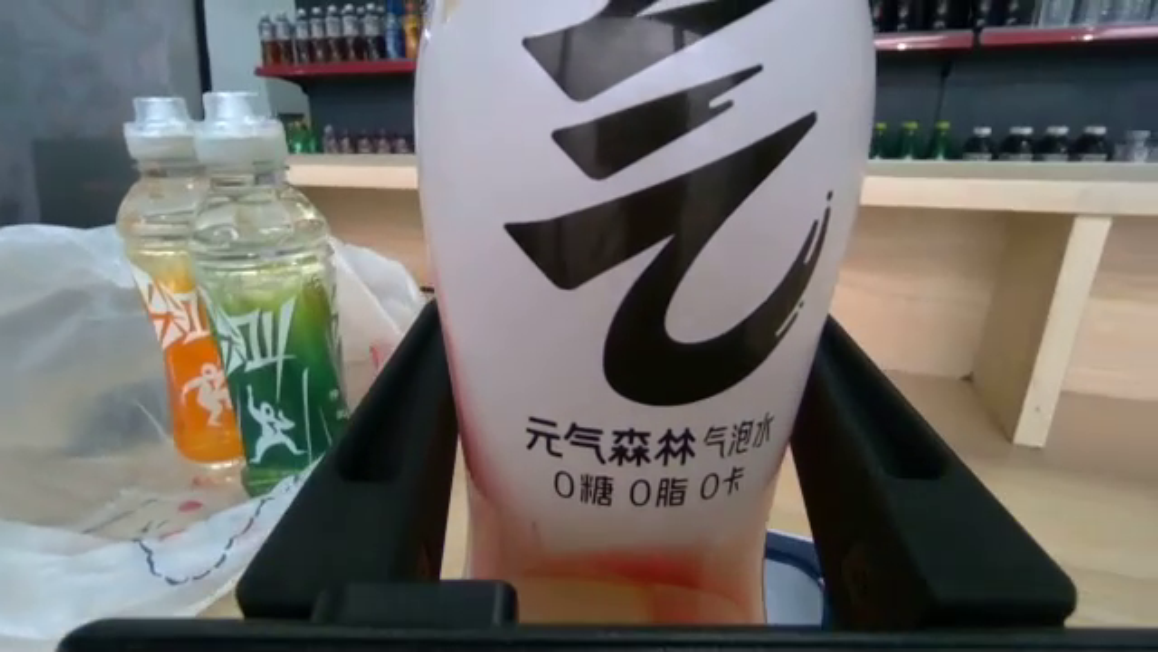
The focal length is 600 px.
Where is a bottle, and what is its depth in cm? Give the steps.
Location: (158, 207)
Opposite edges: (146, 99), (196, 463)
Size in pixels = sqrt((196 - 146)^2 + (463 - 99)^2) = 367 px
Physical size: about 21.2 cm
Depth = focal length * physical size / size in pixels = 600 * 21.2 / 367 = 34.7 cm
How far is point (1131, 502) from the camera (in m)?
0.342
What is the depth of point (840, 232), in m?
0.077
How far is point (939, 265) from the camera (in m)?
0.453
